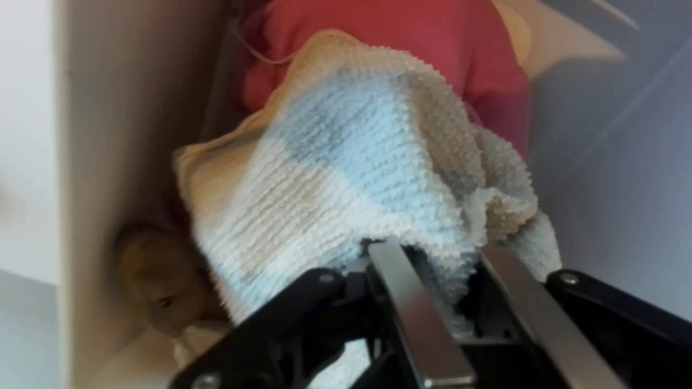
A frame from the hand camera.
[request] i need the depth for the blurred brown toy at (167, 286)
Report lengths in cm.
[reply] Close to 23.0 centimeters.
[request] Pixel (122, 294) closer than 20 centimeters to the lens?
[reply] No
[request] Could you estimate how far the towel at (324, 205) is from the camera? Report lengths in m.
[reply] Around 0.144 meters.
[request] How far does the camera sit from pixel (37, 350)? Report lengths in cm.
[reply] That's 57.8 centimeters.
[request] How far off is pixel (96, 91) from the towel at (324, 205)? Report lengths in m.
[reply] They're about 0.090 meters apart.
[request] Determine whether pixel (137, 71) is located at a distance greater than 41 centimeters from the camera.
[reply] No
